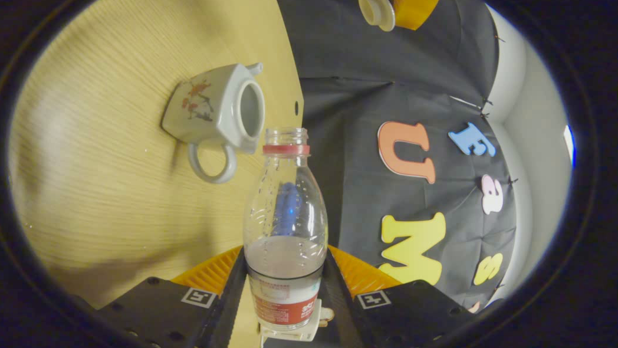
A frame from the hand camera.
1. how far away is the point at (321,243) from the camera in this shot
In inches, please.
4.6 in
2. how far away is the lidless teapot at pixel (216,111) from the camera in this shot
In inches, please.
4.3 in
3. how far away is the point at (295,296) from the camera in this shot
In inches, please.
4.2 in
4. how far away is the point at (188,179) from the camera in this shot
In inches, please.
6.8 in
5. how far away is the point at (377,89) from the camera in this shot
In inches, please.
37.5 in
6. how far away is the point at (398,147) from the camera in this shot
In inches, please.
31.3 in
